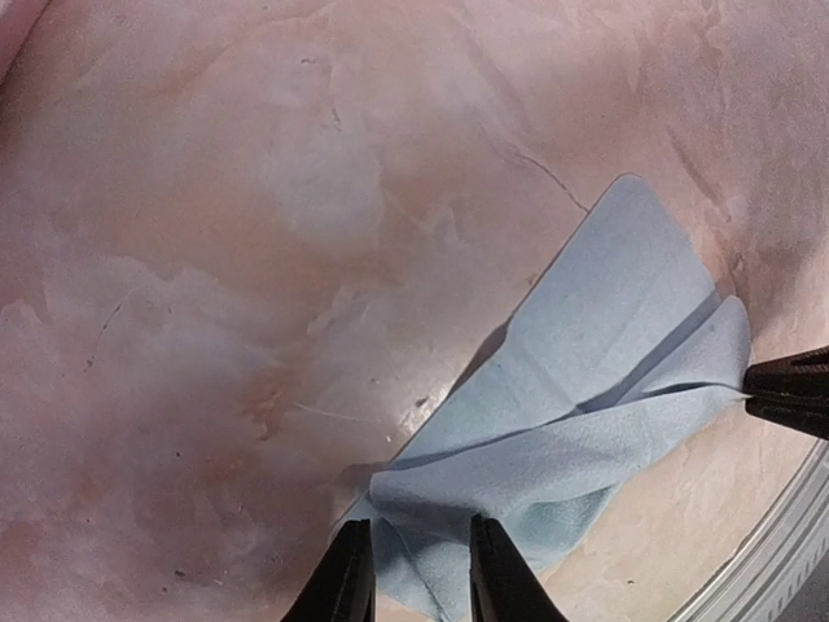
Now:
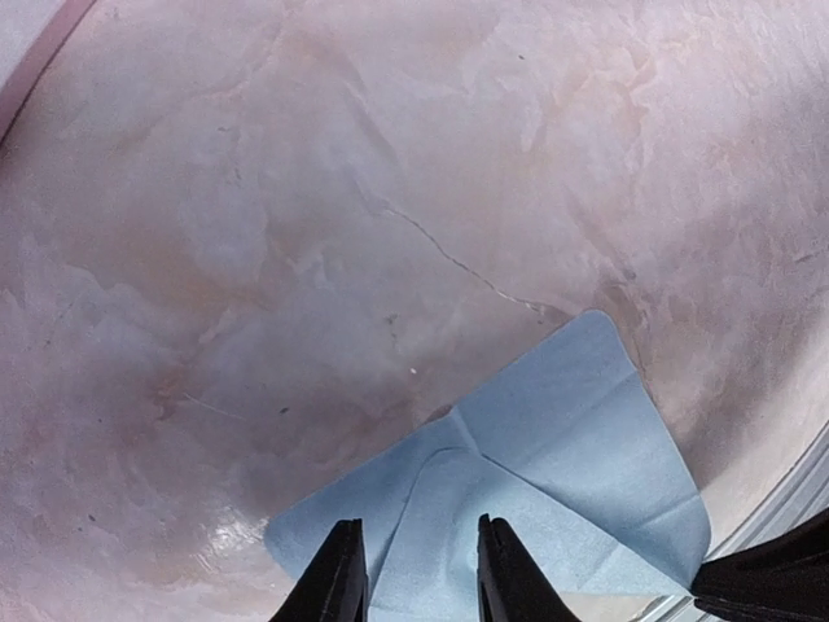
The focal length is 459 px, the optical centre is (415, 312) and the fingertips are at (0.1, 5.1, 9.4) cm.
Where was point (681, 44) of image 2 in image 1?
out of view
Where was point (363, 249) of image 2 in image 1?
[495, 200]
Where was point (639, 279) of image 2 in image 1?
[734, 221]
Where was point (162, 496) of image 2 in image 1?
[272, 532]
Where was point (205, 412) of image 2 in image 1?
[322, 421]
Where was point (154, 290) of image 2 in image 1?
[238, 273]
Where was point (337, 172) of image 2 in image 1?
[456, 111]
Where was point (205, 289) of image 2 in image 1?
[308, 264]
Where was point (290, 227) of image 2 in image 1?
[410, 178]
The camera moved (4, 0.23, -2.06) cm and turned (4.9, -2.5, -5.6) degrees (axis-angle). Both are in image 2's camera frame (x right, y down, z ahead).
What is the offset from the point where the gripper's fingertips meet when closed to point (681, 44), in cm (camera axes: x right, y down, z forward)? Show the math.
Same point in image 1: out of view, so can't triangulate
Estimated depth ≈ 15.4 cm
Right of the camera ≈ 11.8 cm
Down from the camera ≈ -11.8 cm
Offset = (right, down, depth) - fingertips = (11.8, -11.8, 15.4) - (0.1, 5.1, 9.4) = (11.7, -16.9, 6.0) cm
If I closed now, would that point be between the fingertips? no
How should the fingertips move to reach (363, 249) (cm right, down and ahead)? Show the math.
Same point in image 1: (495, 200)
Lens distortion: small
Corrected for the turn = (495, 200) rotated by (-4.9, 2.5, 5.6) degrees = (523, 249)
Shift in x = 523 - 363 = 160 px
Pixels from centre = 523 - 415 = 108 px
Depth = (focal length · move right - pixels from centre · move ahead) / shift = (459 · 4 - 108 · (-2.06)) / 160 = (1836 - (-222.48)) / 160 = 2058.48 / 160 = 12.9 cm
Right of the camera = (x - centre x) · depth / focal length = (363 - 415) · 12.9 / 459 = -1.5 cm
Down from the camera = (y - centre y) · depth / focal length = (249 - 312) · 12.9 / 459 = -1.8 cm
Offset = (right, down, depth) - fingertips = (-1.5, -1.8, 12.9) - (0.1, 5.1, 9.4) = (-1.6, -6.9, 3.5) cm
If I closed now, would that point be between the fingertips? no
